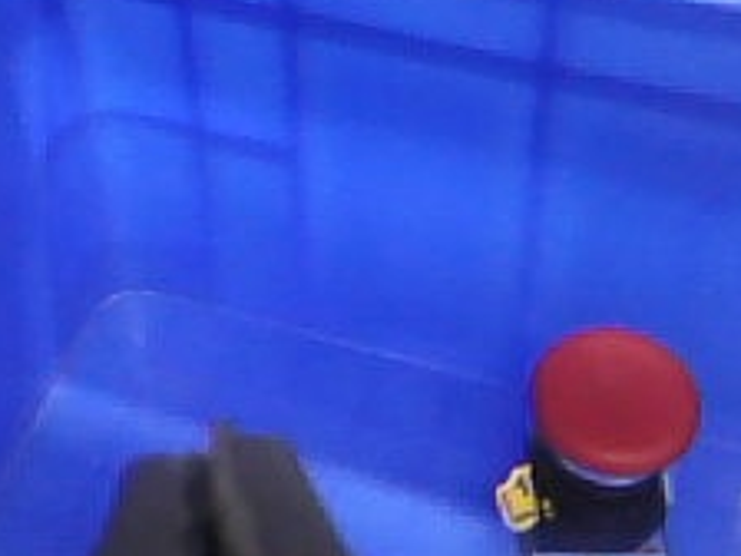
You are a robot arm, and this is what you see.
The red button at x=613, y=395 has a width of four centimetres.
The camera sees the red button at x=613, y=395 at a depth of thirty-six centimetres.
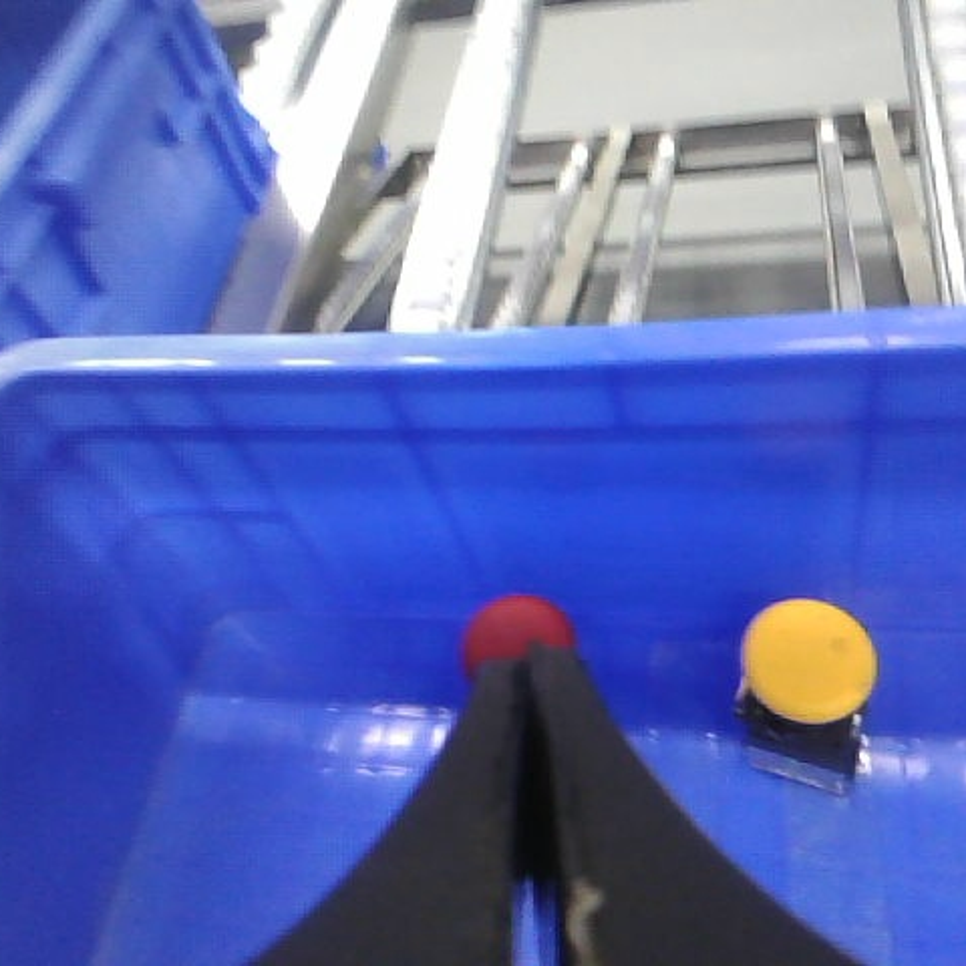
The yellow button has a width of four centimetres.
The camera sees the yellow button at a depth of twenty-eight centimetres.
